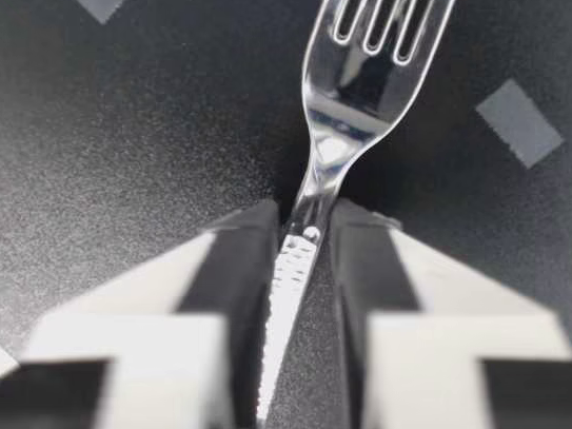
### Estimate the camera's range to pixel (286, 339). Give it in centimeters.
18.0

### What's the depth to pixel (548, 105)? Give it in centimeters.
14.7

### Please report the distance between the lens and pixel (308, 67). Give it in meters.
0.149

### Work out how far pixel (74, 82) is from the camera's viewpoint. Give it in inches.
6.3

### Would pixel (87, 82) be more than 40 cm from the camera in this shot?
no

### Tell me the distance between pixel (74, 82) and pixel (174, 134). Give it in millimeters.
26

